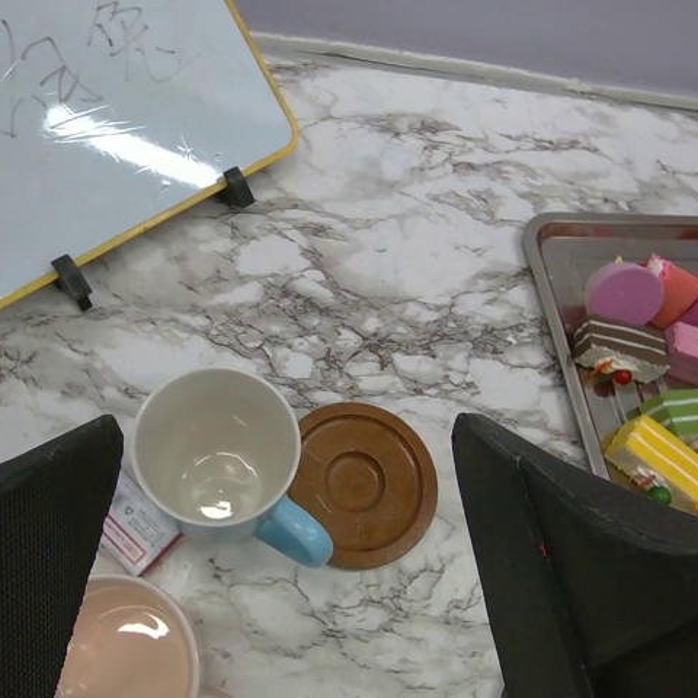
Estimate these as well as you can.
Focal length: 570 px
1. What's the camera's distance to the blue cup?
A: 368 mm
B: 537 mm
A
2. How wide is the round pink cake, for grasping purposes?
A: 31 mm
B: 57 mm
B
